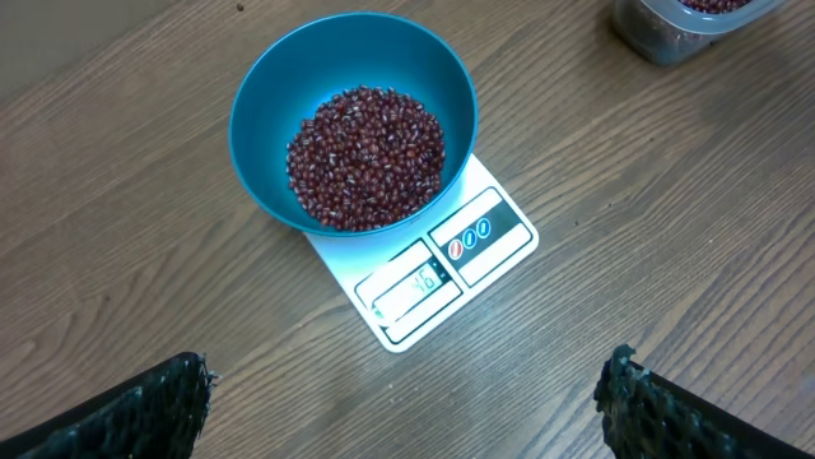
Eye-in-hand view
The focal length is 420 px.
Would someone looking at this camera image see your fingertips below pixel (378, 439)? No.
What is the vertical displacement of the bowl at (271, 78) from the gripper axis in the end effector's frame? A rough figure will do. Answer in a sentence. In the gripper frame, the vertical correction needed to align with the bowl at (271, 78) is 4cm up.
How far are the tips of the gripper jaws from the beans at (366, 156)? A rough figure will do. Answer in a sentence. From the fingertips, the distance to the beans at (366, 156) comes to 24cm.
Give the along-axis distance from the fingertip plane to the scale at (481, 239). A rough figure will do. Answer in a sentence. Moving straight along its axis, the tool tip reaches the level of the scale at (481, 239) after 23cm.
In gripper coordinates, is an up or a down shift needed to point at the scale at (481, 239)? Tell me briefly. Shift down.
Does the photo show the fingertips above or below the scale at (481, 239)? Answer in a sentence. The fingertips appear below the scale at (481, 239) in the photo.
